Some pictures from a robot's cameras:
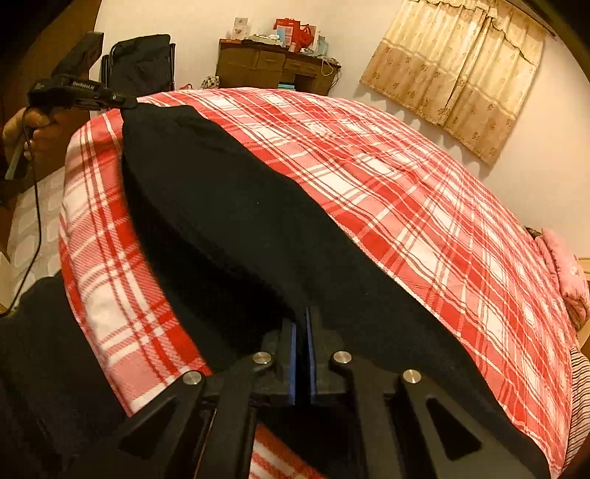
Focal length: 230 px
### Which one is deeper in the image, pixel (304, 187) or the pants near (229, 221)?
pixel (304, 187)

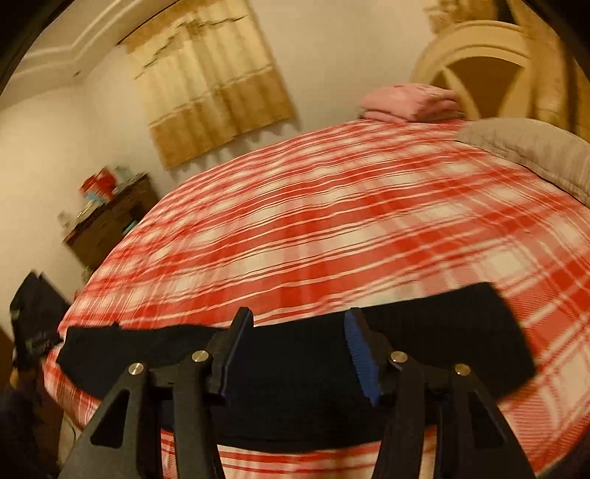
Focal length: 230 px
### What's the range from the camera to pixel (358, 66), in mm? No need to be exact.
1565

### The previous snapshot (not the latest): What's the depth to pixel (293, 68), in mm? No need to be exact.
1559

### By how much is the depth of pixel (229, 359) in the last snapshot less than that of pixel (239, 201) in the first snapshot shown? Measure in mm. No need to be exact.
115

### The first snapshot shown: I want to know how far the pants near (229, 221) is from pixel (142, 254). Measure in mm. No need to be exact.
91

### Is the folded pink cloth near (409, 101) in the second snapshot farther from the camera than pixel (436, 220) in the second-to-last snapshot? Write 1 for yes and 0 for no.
1

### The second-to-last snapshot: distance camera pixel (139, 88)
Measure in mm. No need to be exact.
1027

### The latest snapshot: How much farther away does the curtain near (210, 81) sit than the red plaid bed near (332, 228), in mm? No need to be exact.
1229

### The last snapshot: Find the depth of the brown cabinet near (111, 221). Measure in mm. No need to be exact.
1608

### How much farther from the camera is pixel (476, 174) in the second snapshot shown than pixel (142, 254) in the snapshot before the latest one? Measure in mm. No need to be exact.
204

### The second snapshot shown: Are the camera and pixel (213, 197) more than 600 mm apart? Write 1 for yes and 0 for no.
1

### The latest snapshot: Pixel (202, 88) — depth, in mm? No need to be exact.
1650

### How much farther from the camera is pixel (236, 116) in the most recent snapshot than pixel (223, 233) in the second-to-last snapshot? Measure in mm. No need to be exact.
1724

